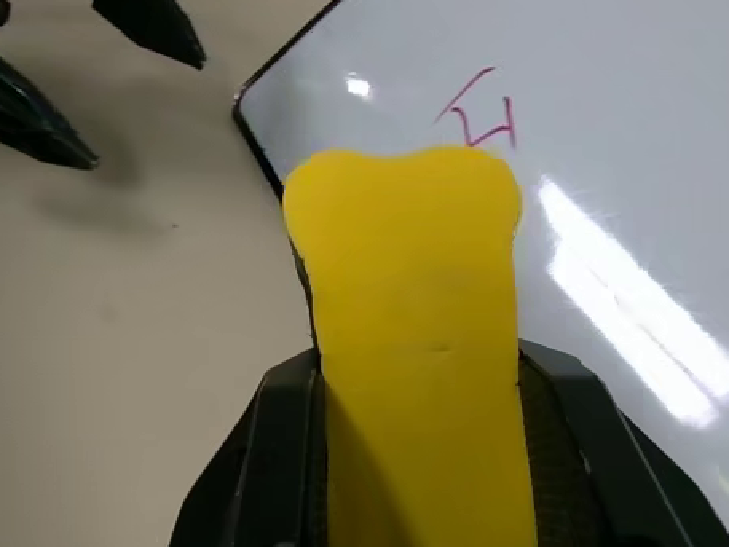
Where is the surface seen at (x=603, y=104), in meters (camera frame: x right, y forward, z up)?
(0.070, 0.187, 0.049)

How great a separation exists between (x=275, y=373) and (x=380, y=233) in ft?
0.085

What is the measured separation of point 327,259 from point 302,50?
0.203 metres

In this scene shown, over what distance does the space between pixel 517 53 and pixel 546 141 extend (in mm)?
36

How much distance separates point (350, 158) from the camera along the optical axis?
0.099 meters

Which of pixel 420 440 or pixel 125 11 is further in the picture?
pixel 125 11

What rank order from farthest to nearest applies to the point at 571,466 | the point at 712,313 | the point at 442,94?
the point at 442,94 → the point at 712,313 → the point at 571,466

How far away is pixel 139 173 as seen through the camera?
0.832 ft

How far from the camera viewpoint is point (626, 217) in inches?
6.77

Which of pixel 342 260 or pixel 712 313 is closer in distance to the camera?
pixel 342 260

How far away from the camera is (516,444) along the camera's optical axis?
8.7cm

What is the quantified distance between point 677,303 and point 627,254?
0.019 meters

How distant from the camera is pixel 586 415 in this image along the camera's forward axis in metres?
0.074

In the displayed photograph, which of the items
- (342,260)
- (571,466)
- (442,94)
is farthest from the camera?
(442,94)

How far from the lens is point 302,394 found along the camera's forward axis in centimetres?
8.0

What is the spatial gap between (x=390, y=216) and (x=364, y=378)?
0.025 meters

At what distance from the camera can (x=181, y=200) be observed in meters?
0.248

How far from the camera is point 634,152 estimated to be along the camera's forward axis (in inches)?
6.95

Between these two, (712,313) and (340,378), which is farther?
(712,313)

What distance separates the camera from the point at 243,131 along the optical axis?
0.897ft

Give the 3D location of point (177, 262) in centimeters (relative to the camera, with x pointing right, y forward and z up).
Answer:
(-6.8, 22.7, 0.4)

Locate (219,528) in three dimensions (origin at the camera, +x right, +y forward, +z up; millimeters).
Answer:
(-15, 63, -26)

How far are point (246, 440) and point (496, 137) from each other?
155 millimetres
